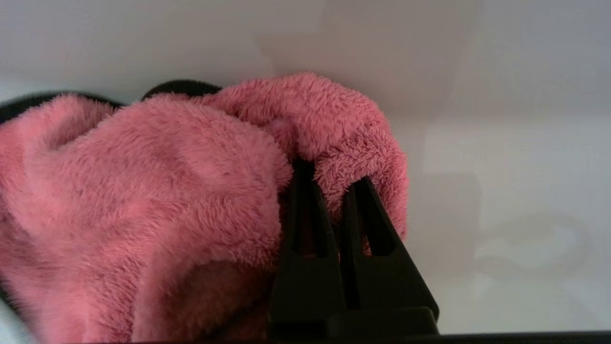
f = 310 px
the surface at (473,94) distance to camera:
12.3 centimetres
